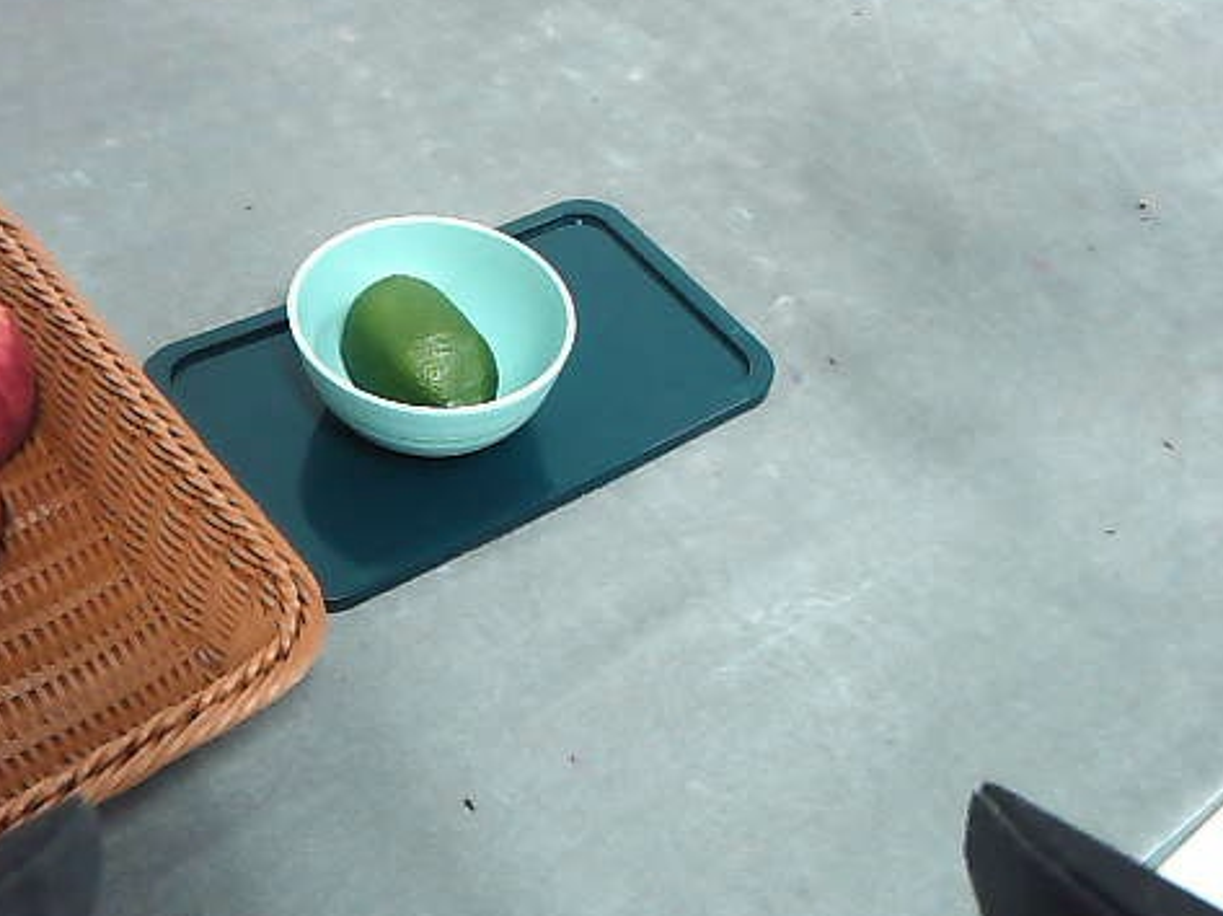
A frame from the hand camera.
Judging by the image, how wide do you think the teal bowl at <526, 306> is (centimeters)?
Approximately 12.1 centimeters
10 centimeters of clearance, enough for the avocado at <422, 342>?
Yes
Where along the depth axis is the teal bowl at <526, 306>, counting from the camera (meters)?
Approximately 0.525 meters
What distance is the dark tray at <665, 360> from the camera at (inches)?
Approximately 22.5 inches
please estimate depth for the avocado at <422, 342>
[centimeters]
Approximately 49.9 centimeters
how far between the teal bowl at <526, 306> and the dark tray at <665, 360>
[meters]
Approximately 0.083 meters
